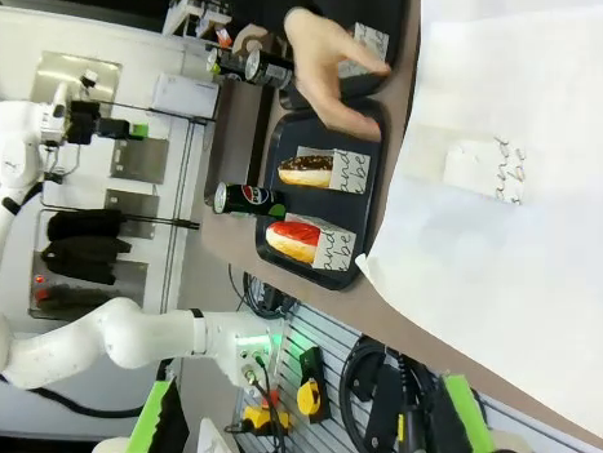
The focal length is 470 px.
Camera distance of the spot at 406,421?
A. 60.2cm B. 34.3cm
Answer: A
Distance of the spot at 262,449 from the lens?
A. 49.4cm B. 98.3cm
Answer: B
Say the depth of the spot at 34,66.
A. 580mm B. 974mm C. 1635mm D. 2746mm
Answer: D
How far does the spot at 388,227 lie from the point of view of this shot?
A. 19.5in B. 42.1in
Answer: A
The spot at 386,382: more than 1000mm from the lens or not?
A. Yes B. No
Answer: B
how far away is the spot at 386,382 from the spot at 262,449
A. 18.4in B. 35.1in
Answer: A
